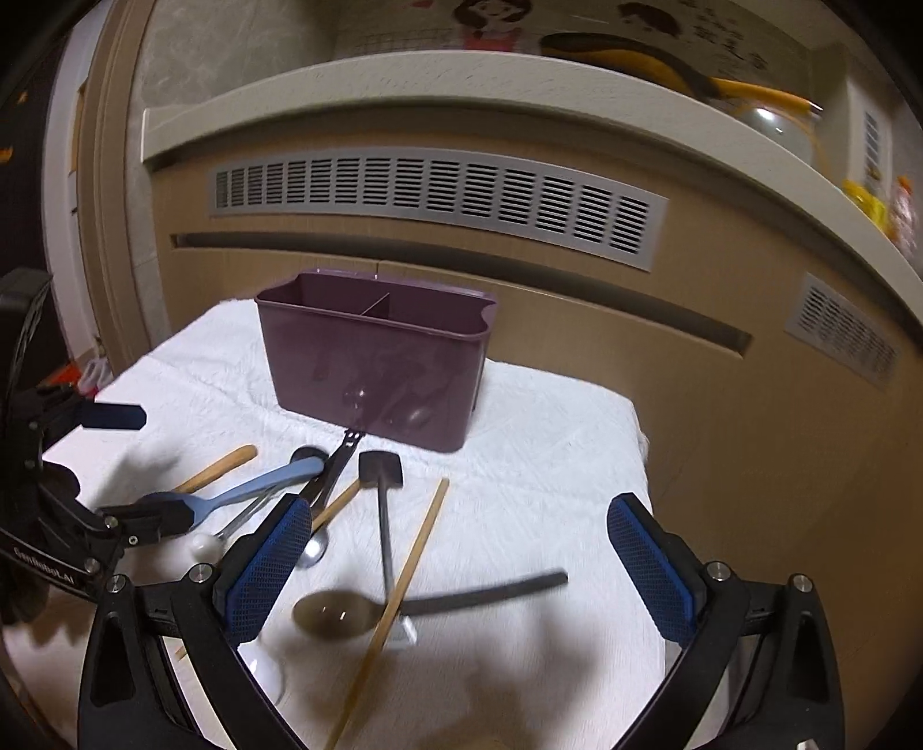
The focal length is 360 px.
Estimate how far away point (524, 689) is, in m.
0.14
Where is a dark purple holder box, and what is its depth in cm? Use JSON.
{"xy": [386, 357], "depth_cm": 24.2}
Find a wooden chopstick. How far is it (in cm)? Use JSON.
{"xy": [382, 629], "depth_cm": 15.8}
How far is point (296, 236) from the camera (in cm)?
39.7
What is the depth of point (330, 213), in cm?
36.1
